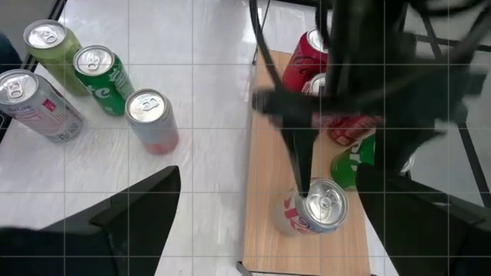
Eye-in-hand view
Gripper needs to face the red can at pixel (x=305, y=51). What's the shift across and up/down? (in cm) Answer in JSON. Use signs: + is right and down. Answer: {"right_cm": 8.2, "down_cm": -4.7}
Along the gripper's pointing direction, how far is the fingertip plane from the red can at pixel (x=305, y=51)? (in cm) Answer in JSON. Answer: {"result_cm": 30.5}
